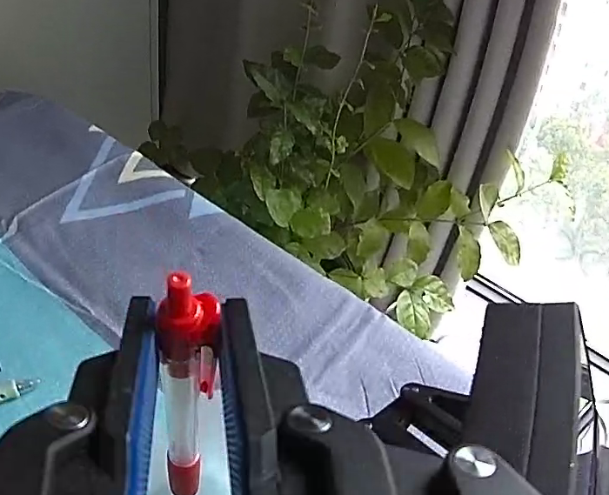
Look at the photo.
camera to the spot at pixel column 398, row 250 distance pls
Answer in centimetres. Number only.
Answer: 78.4
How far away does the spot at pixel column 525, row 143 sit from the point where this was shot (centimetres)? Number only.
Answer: 76.2
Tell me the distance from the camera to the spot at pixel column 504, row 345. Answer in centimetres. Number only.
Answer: 13.4
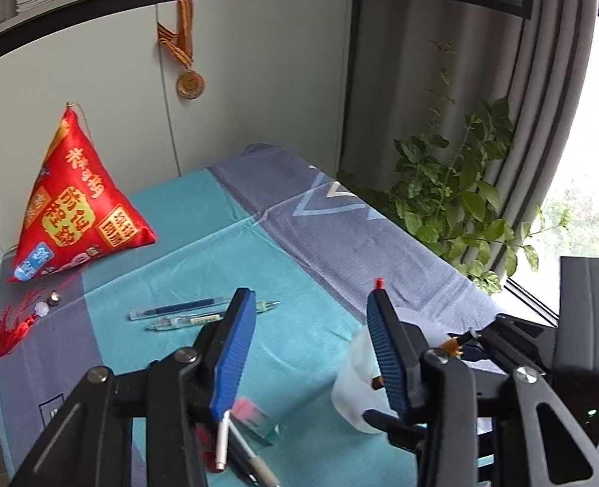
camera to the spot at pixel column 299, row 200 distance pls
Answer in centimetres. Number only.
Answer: 45.1
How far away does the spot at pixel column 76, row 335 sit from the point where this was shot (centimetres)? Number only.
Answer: 27.1
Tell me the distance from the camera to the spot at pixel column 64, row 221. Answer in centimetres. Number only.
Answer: 27.5
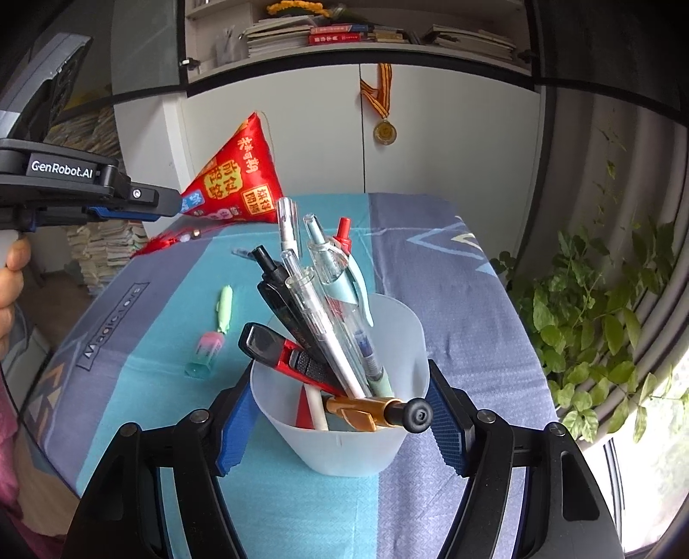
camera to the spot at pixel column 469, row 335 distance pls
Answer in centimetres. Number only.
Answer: 21.9
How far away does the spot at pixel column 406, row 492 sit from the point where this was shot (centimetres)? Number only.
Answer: 12.6
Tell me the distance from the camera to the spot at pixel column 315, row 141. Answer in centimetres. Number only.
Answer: 61.7
